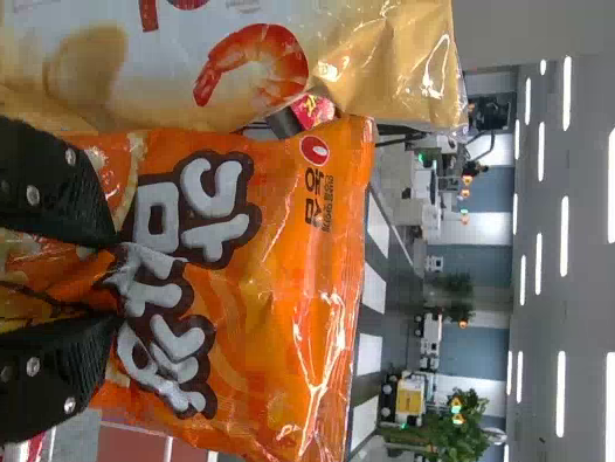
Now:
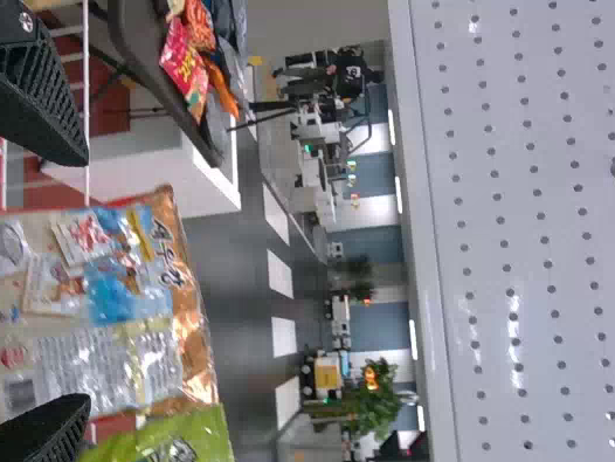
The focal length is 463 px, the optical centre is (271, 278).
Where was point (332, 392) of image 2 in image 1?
[412, 418]
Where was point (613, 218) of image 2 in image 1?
out of view
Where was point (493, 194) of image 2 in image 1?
out of view
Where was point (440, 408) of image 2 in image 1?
out of view
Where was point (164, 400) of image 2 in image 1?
out of view
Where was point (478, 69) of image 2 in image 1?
out of view
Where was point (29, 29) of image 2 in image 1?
on the gripper
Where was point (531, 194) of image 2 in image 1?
out of view
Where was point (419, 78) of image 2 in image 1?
out of view
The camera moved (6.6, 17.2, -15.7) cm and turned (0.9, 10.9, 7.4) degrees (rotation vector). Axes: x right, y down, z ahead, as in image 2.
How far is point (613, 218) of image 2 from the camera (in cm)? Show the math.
Match in image 1: out of view, so can't triangulate
Estimated depth ≈ 28.9 cm
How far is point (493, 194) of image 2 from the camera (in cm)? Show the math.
Match in image 1: out of view, so can't triangulate
Estimated depth ≈ 30.4 cm
